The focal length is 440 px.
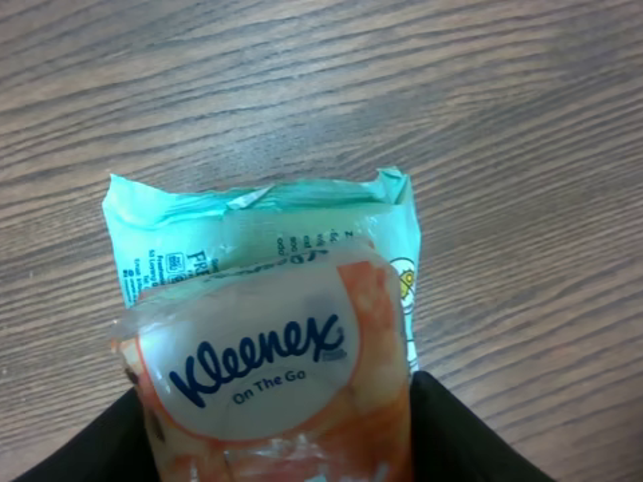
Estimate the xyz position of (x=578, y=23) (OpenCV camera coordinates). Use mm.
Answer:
(119, -101, 212)

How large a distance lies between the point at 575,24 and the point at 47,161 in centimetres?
25.3

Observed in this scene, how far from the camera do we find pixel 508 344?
0.225m

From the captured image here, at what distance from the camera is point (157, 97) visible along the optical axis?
193mm

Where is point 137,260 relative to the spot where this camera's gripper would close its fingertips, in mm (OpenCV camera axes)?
(-34, -29, 4)

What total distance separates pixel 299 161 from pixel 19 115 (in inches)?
5.12

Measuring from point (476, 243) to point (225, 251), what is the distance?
0.154 meters

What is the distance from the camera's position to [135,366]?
7.0cm

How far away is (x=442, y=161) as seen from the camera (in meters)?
0.211

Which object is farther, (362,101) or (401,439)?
(362,101)

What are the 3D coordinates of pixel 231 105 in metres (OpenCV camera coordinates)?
(-0.042, -0.063, 0.197)

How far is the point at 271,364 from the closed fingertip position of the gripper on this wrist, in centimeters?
2.9

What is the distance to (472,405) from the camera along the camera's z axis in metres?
0.226

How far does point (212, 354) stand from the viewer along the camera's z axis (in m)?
0.069

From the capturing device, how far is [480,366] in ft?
0.736

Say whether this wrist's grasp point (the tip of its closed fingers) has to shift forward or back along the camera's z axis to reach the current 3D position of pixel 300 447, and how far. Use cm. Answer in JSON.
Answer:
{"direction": "back", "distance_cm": 2.4}

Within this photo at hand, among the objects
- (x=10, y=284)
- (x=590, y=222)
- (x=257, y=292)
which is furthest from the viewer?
(x=590, y=222)

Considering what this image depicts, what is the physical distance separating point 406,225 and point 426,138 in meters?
0.120

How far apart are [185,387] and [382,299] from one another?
36 millimetres

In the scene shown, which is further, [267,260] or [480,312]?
[480,312]

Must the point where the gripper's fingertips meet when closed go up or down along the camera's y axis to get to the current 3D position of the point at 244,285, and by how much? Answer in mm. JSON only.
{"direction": "up", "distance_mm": 26}

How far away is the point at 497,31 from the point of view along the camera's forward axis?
0.682ft

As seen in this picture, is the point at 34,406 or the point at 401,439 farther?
the point at 34,406

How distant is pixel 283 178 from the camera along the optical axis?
204 millimetres

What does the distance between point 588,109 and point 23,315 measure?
11.31 inches

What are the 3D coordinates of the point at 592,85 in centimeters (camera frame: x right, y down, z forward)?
(12.7, -7.4, 21.6)

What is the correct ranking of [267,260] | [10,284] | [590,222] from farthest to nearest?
[590,222]
[10,284]
[267,260]
